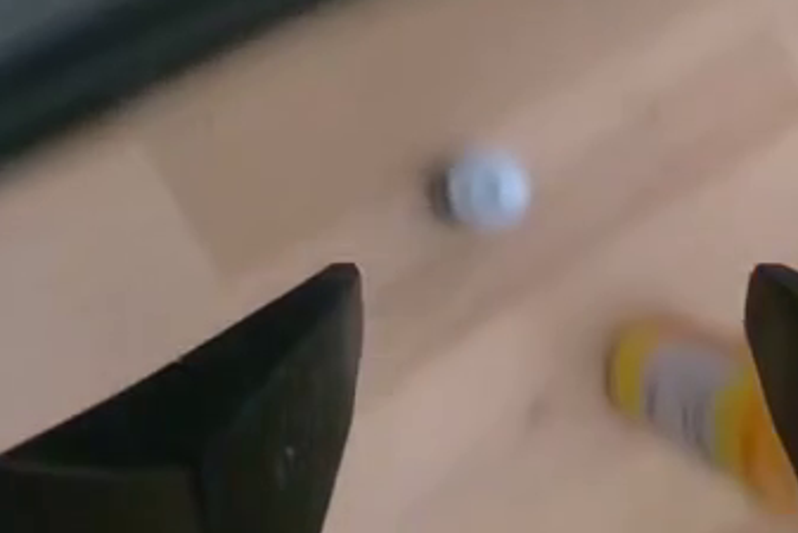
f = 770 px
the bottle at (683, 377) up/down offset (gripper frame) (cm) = down: 6.1
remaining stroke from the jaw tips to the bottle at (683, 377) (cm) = 6.9
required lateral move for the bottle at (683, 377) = right
